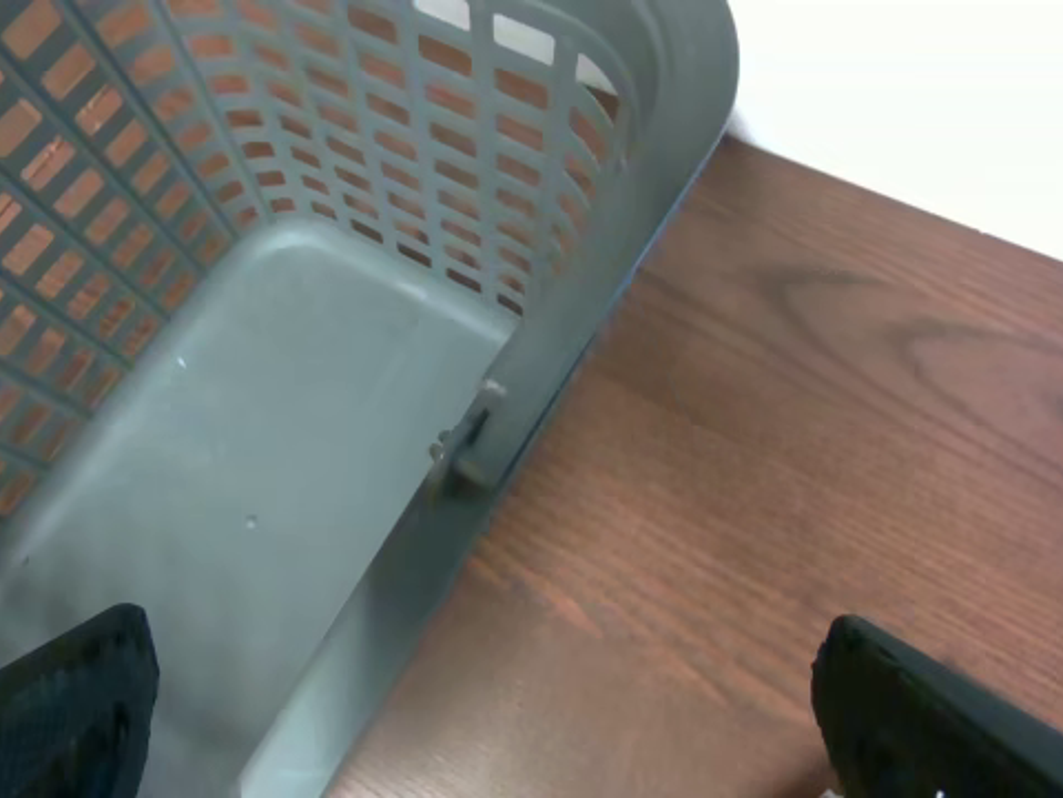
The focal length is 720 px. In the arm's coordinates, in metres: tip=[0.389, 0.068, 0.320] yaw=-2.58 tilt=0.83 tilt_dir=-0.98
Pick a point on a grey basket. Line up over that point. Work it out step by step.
Grey basket: pixel (280, 211)
Spot straight below the gripper: (508, 673)
Gap right in the image ~ -0.146 m
Gap up in the image ~ 0.273 m
Image right, in the arm's axes = (cos(yaw), sin(yaw)) = (cos(-2.58), sin(-2.58)) = (-0.846, -0.533)
Image up, in the arm's axes = (-sin(yaw), cos(yaw)) = (0.533, -0.846)
Move = gap right * image right + gap up * image up = -0.146 * (-0.846, -0.533) + 0.273 * (0.533, -0.846) = (0.269, -0.153) m
Goal = tip + move = (0.389, 0.068) + (0.269, -0.153) = (0.658, -0.085) m
Length of the move = sqrt(0.269**2 + (-0.153)**2) = 0.309 m
Lined up already (within 0.02 m)? 0.309 >= 0.02, so no
